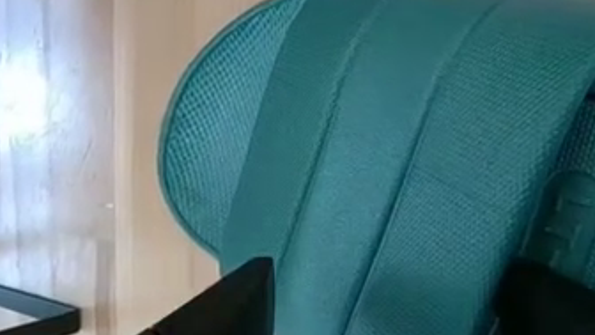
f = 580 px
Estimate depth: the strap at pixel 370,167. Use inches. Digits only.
4.5
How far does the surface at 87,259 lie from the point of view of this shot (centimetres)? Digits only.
25.6
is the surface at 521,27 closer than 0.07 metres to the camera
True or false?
False
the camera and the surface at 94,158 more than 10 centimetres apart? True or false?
True
